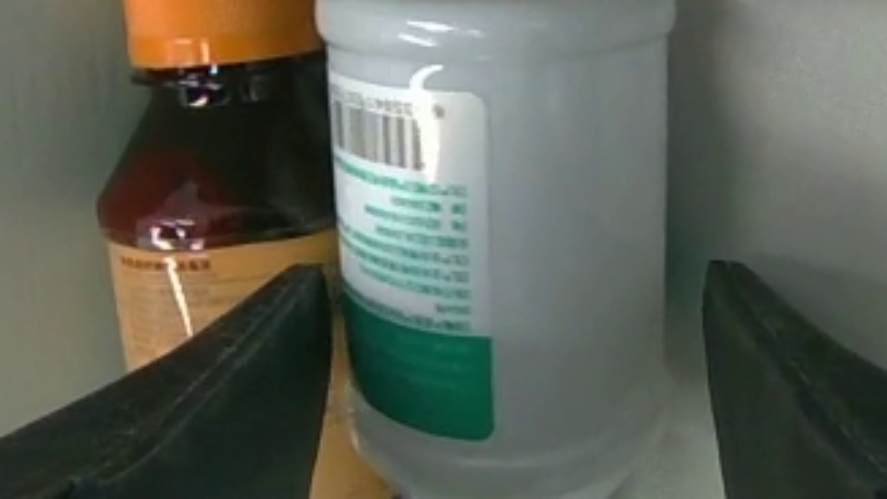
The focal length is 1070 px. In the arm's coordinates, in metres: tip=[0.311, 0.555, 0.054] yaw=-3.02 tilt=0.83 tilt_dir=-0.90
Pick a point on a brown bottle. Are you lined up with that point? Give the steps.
Brown bottle: pixel (215, 202)
Spot straight below the gripper: (514, 287)
Gap right in the picture ≈ -0.039 m
Gap up in the picture ≈ 0.012 m
Picture right, in the arm's axes = (cos(yaw), sin(yaw)) = (cos(-3.02), sin(-3.02)) = (-0.993, -0.121)
Picture up, in the arm's axes = (-sin(yaw), cos(yaw)) = (0.121, -0.993)
Move = gap right × picture right + gap up × picture up = -0.039 × (-0.993, -0.121) + 0.012 × (0.121, -0.993) = (0.040, -0.007) m
Target = tip + move = (0.311, 0.555) + (0.040, -0.007) = (0.351, 0.548) m
Distance to move = √(0.040² + (-0.007)²) = 0.041 m
Lined up (within 0.02 m)? 0.041 ≥ 0.02, so no
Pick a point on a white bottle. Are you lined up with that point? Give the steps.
White bottle: pixel (492, 88)
Spot straight below the gripper: (514, 287)
Gap right in the picture ≈ 0.012 m, ignoring height (the point only appears left of the landing spot because of the viewpoint)
Gap up in the picture ≈ 0.032 m
Picture right, in the arm's axes = (cos(yaw), sin(yaw)) = (cos(-3.02), sin(-3.02)) = (-0.993, -0.121)
Picture up, in the arm's axes = (-sin(yaw), cos(yaw)) = (0.121, -0.993)
Move = gap right × picture right + gap up × picture up = 0.012 × (-0.993, -0.121) + 0.032 × (0.121, -0.993) = (-0.008, -0.033) m
Target = tip + move = (0.311, 0.555) + (-0.008, -0.033) = (0.303, 0.522) m
Distance to move = √((-0.008)² + (-0.033)²) = 0.034 m
Lined up (within 0.02 m)? 0.034 ≥ 0.02, so no
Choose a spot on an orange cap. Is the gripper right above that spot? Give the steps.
Orange cap: pixel (221, 6)
Spot straight below the gripper: (514, 287)
Gap right in the picture ≈ -0.041 m
Gap up in the picture ≈ 0.039 m
Picture right, in the arm's axes = (cos(yaw), sin(yaw)) = (cos(-3.02), sin(-3.02)) = (-0.993, -0.121)
Picture up, in the arm's axes = (-sin(yaw), cos(yaw)) = (0.121, -0.993)
Move = gap right × picture right + gap up × picture up = -0.041 × (-0.993, -0.121) + 0.039 × (0.121, -0.993) = (0.045, -0.034) m
Target = tip + move = (0.311, 0.555) + (0.045, -0.034) = (0.356, 0.521) m
Distance to move = √(0.045² + (-0.034)²) = 0.056 m
Lined up (within 0.02 m)? 0.056 ≥ 0.02, so no
